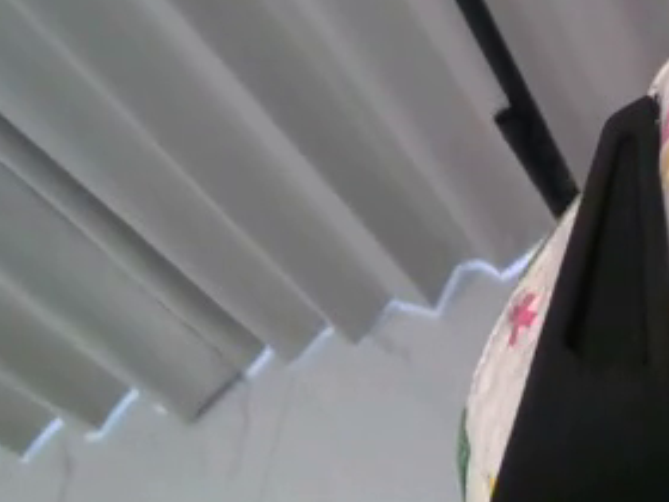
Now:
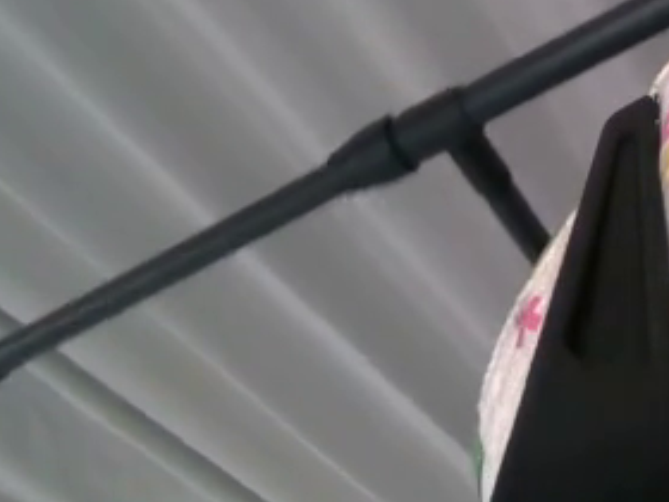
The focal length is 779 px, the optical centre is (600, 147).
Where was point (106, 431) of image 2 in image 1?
[8, 163]
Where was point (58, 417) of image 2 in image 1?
out of view
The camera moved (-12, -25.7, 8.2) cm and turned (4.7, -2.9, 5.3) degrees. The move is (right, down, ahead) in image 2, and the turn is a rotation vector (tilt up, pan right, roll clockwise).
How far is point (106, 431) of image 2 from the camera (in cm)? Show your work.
In image 1: (8, 163)
Lens distortion: too large to triangulate
Estimated depth ≈ 133.8 cm
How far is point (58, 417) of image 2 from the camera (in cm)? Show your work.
In image 1: out of view, so can't triangulate
Estimated depth ≈ 130.3 cm
